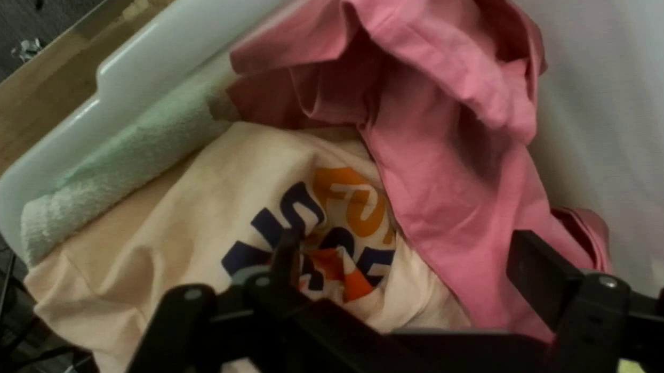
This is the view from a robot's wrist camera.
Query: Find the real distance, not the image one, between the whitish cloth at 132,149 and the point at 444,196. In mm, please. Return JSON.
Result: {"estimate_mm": 143}
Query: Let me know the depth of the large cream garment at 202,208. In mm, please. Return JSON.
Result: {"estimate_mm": 173}
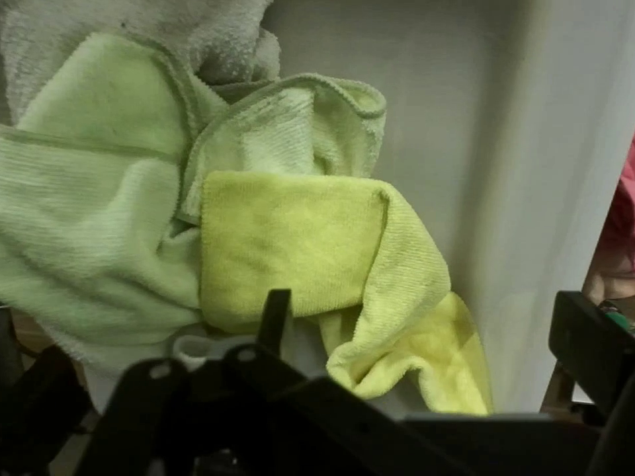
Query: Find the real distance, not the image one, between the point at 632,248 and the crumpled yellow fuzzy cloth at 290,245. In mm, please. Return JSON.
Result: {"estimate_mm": 392}
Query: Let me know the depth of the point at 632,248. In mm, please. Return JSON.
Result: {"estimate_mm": 477}
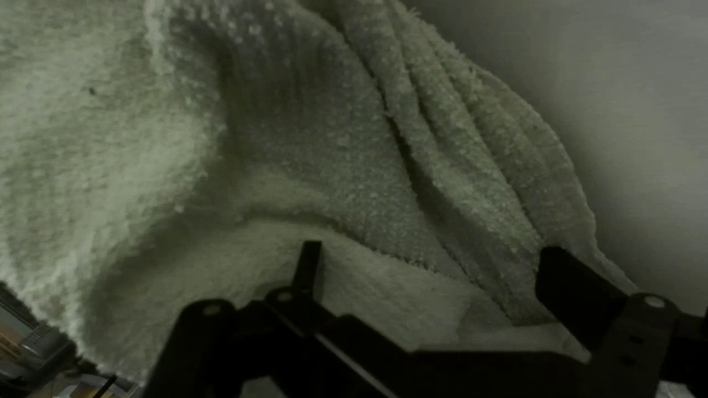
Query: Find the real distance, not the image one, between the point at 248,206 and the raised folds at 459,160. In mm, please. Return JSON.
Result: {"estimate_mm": 74}
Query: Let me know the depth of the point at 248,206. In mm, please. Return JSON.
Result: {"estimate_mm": 141}
